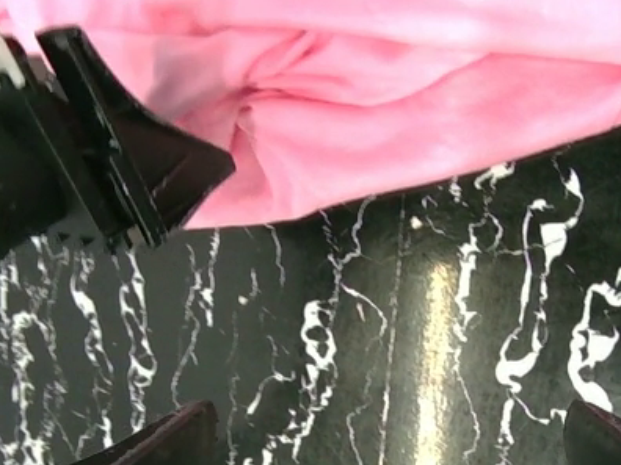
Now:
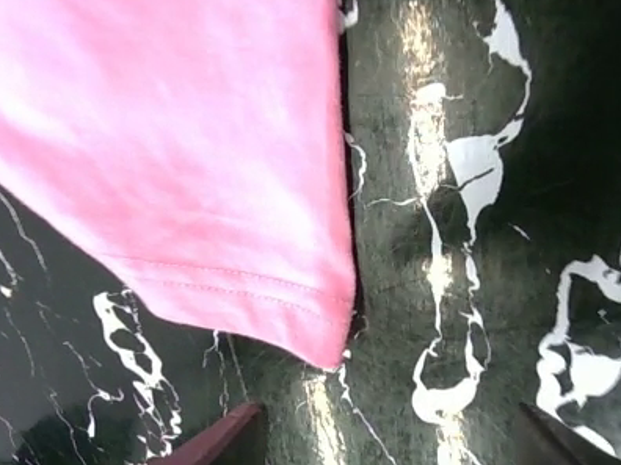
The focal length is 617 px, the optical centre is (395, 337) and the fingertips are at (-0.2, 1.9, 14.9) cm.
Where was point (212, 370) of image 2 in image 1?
[371, 353]
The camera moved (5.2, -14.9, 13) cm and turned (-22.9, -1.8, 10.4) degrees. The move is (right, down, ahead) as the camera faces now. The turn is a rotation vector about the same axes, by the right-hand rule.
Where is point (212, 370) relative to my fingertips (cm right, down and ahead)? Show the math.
Same point in image 1: (371, 353)
Lens distortion: small
With the camera's turn undone = (371, 353) rotated by (22.9, 1.8, -10.4) degrees = (369, 99)
Parallax in y = 99 − 370 = -271 px
Pixels from centre = 99 − 337 = -238 px
Depth = (focal length × move down − pixels from centre × move ahead) ÷ parallax = (617 × (-14.9) − (-238) × 13) ÷ (-271) = (-9193.3 − (-3094)) ÷ (-271) = -6099.3 ÷ (-271) = 22.5 cm
Right of the camera = (x − centre x) × depth ÷ focal length = (212 − 395) × 22.5 ÷ 617 = -6.7 cm
Down from the camera = (y − centre y) × depth ÷ focal length = (370 − 337) × 22.5 ÷ 617 = 1.2 cm
Offset = (right, down, depth) − fingertips = (-6.7, 1.2, 22.5) − (-0.2, 1.9, 14.9) = (-6.5, -0.7, 7.6) cm
If I closed now, would that point be between the fingertips? no
